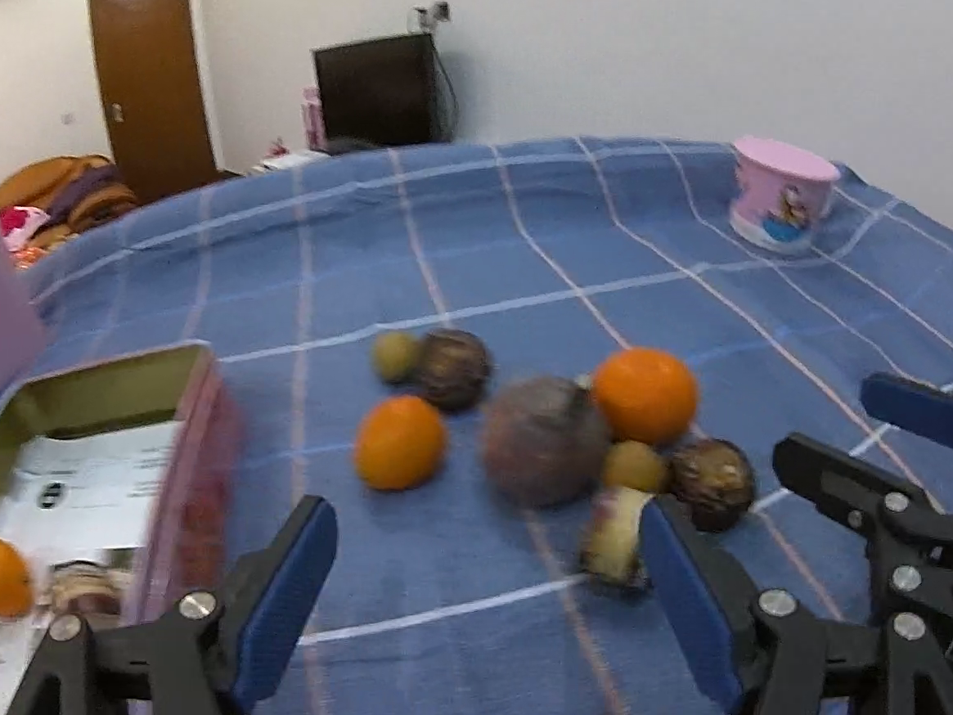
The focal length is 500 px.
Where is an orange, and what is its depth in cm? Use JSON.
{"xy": [402, 439], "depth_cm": 18.9}
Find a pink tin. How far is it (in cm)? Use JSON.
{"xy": [784, 199], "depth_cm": 34.8}
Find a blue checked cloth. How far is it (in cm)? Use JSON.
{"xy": [469, 712], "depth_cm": 12.4}
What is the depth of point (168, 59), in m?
2.818
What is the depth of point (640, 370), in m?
0.201
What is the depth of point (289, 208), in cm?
38.1
